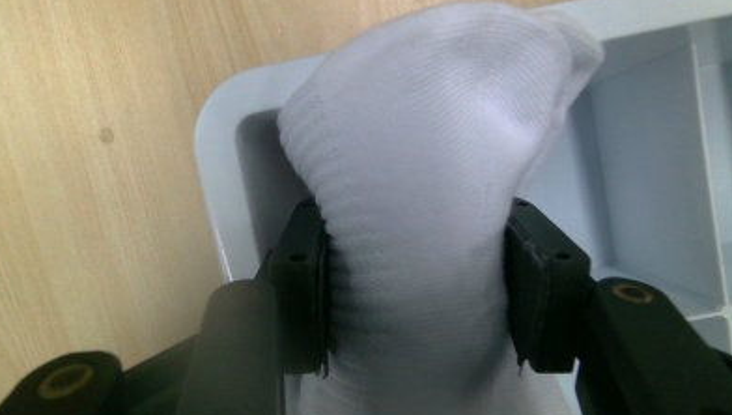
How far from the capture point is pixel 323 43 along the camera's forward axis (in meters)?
0.162

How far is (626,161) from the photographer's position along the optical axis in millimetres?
143

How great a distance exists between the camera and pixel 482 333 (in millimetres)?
82

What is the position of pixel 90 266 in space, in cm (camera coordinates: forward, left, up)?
(17.5, 11.7, -2.5)

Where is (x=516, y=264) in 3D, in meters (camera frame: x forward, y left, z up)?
(0.081, -0.030, -0.011)

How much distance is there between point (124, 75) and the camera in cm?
16.5

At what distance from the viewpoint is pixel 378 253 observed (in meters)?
0.081

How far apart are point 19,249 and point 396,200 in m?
0.181

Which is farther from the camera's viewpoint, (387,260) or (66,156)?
(66,156)

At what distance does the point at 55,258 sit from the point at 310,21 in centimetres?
14.7

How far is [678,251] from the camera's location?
4.92 inches

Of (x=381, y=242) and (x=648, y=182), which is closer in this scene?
(x=381, y=242)

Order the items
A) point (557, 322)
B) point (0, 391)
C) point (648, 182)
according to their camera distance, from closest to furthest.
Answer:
1. point (557, 322)
2. point (648, 182)
3. point (0, 391)

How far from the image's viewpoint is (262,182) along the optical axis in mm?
82

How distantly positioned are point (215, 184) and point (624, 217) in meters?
0.146

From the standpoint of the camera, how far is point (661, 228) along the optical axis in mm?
131

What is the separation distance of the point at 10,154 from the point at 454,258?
0.191 m

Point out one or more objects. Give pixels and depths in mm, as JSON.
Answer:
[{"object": "white divided tray", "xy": [211, 137], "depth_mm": 85}, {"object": "rolled white sock", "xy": [437, 146], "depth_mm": 77}]
